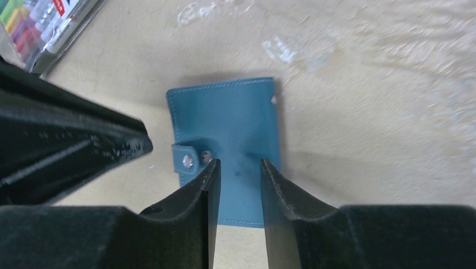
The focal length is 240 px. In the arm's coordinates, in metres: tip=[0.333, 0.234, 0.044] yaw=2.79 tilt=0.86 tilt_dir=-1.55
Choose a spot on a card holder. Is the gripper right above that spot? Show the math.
Card holder: pixel (222, 112)
Going straight down, the gripper lands at: (254, 156)
Gap right in the image ≈ -0.023 m
Gap up in the image ≈ 0.031 m
Image right, in the arm's axes = (cos(yaw), sin(yaw)) = (cos(2.79), sin(2.79)) = (-0.939, 0.344)
Image up, in the arm's axes = (-sin(yaw), cos(yaw)) = (-0.344, -0.939)
Move = gap right · image right + gap up · image up = -0.023 · (-0.939, 0.344) + 0.031 · (-0.344, -0.939) = (0.011, -0.037) m
Target = tip + move = (0.333, 0.234) + (0.011, -0.037) = (0.344, 0.197) m
Length of the move = √(0.011² + (-0.037)²) = 0.039 m
Lined up (within 0.02 m)? 0.039 ≥ 0.02, so no
